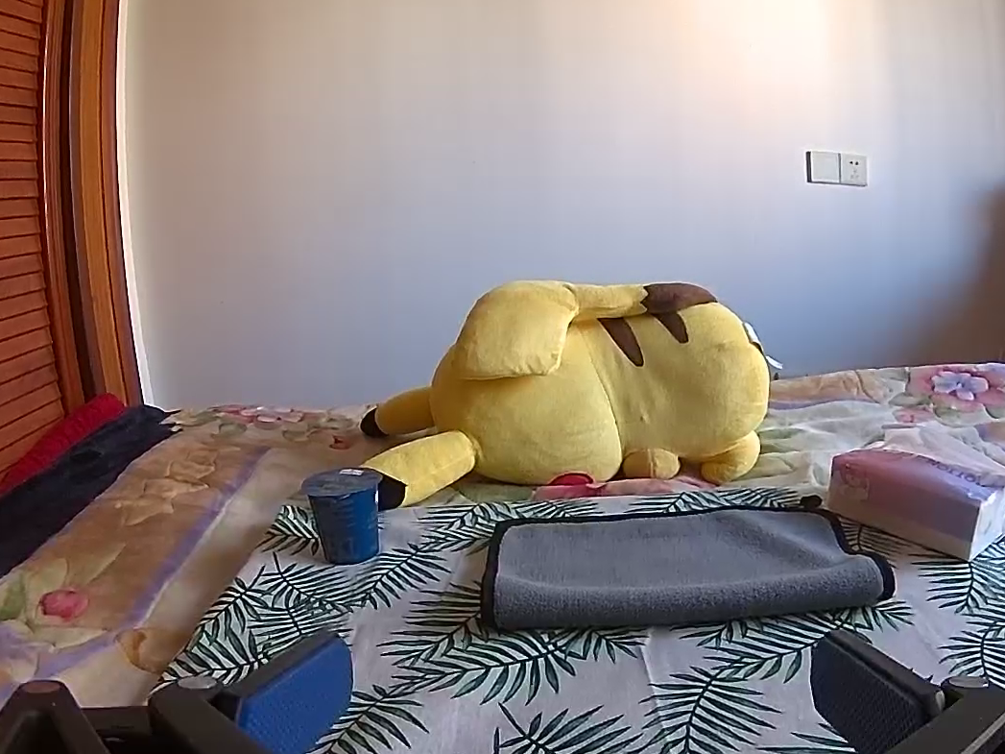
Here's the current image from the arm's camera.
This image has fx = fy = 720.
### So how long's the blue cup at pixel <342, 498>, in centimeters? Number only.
7.4

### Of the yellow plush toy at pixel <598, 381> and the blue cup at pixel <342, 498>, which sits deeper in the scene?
yellow plush toy

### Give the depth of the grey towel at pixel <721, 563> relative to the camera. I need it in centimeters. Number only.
50.7

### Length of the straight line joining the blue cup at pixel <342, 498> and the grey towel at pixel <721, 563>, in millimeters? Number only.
285

